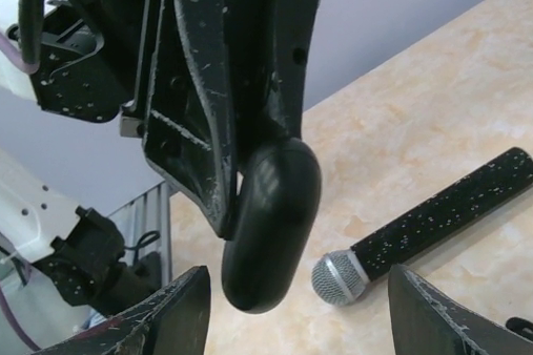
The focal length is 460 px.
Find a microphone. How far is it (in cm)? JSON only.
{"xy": [465, 202], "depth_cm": 41.7}
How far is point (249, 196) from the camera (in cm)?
14.5
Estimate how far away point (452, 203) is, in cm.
41.9
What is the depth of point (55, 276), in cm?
48.1
